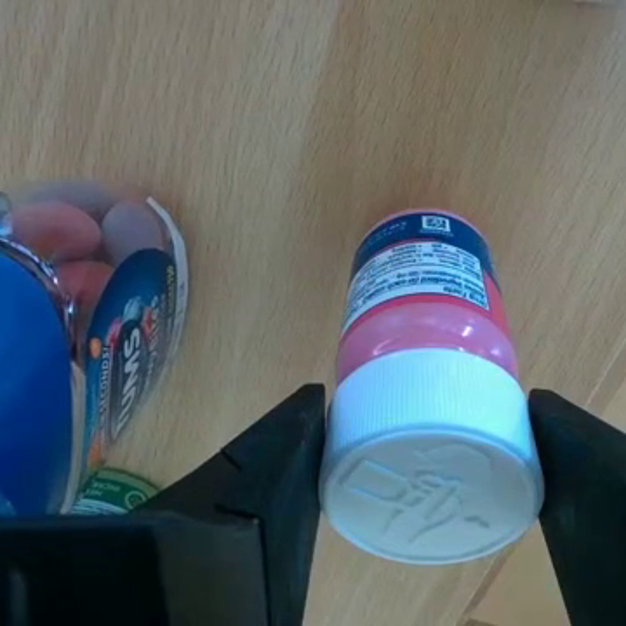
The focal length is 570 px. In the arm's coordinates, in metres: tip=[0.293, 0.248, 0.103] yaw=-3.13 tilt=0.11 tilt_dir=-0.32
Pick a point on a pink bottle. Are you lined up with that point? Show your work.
Pink bottle: at (426, 418)
Going straight down, the gripper lands at: (435, 414)
Gap right in the picture ~ -0.001 m
Gap up in the picture ~ 0.011 m
Picture right, in the arm's axes = (cos(yaw), sin(yaw)) = (cos(-3.13), sin(-3.13)) = (-1.000, -0.012)
Picture up, in the arm's axes = (-sin(yaw), cos(yaw)) = (0.012, -1.000)
Move = gap right * picture right + gap up * picture up = -0.001 * (-1.000, -0.012) + 0.011 * (0.012, -1.000) = (0.001, -0.011) m
Goal = tip + move = (0.293, 0.248) + (0.001, -0.011) = (0.294, 0.237) m
Length of the move = sqrt(0.001**2 + (-0.011)**2) = 0.011 m
Lined up (within 0.02 m)? 0.011 < 0.02, so yes
